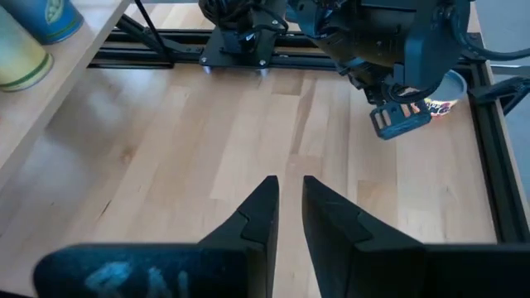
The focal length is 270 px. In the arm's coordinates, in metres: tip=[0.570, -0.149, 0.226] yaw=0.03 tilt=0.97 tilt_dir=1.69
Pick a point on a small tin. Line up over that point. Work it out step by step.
Small tin: pixel (451, 91)
Where the gripper would land: (302, 279)
Offset right in the picture ~ 0.218 m
Offset up in the picture ~ 0.217 m
Picture right, in the arm's axes = (cos(yaw), sin(yaw)) = (cos(0.03), sin(0.03)) = (1.000, 0.030)
Picture up, in the arm's axes = (-sin(yaw), cos(yaw)) = (-0.030, 1.000)
Move = offset right * picture right + offset up * picture up = 0.218 * (1.000, 0.030) + 0.217 * (-0.030, 1.000) = (0.211, 0.224) m
Goal = tip + move = (0.570, -0.149) + (0.211, 0.224) = (0.781, 0.075) m
Length of the move = sqrt(0.211**2 + 0.224**2) = 0.308 m
Lined up already (within 0.02 m)? 0.308 >= 0.02, so no
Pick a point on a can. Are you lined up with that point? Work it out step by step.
Can: pixel (50, 17)
Where the gripper would land: (302, 279)
Offset right in the picture ~ -0.273 m
Offset up in the picture ~ 0.259 m
Picture right, in the arm's axes = (cos(yaw), sin(yaw)) = (cos(0.03), sin(0.03)) = (1.000, 0.030)
Picture up, in the arm's axes = (-sin(yaw), cos(yaw)) = (-0.030, 1.000)
Move = offset right * picture right + offset up * picture up = -0.273 * (1.000, 0.030) + 0.259 * (-0.030, 1.000) = (-0.281, 0.251) m
Goal = tip + move = (0.570, -0.149) + (-0.281, 0.251) = (0.289, 0.102) m
Length of the move = sqrt((-0.281)**2 + 0.251**2) = 0.377 m
Lined up (within 0.02 m)? 0.377 >= 0.02, so no
